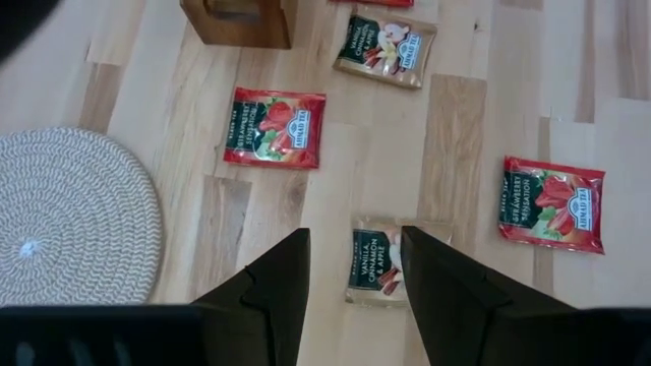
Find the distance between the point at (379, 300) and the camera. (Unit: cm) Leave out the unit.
24.3
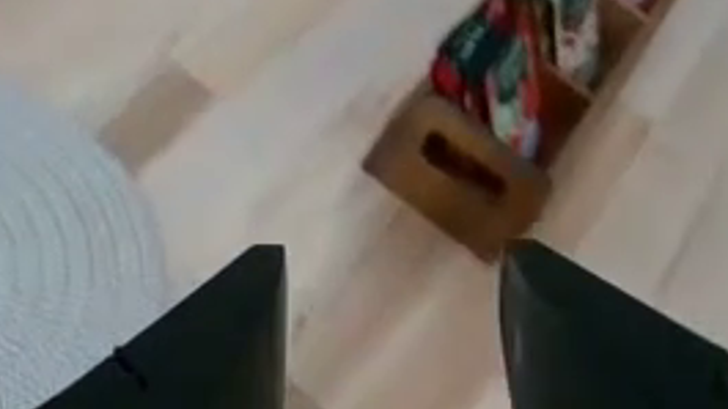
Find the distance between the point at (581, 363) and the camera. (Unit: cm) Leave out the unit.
8.3
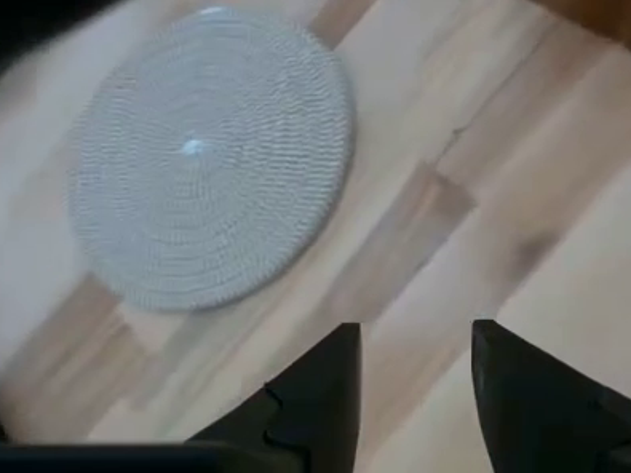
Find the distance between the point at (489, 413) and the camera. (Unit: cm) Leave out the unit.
8.9
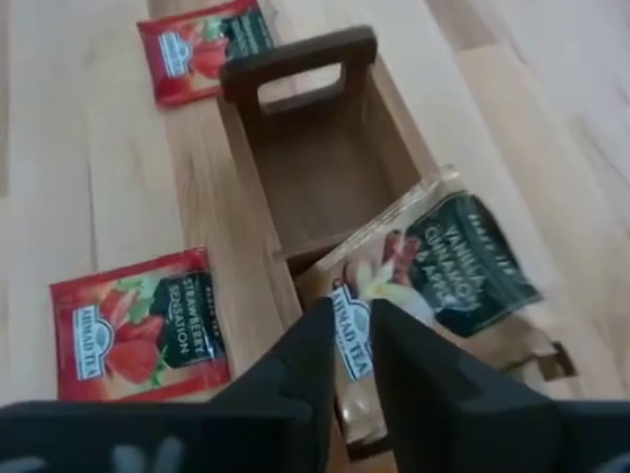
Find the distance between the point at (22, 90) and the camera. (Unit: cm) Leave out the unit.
24.8
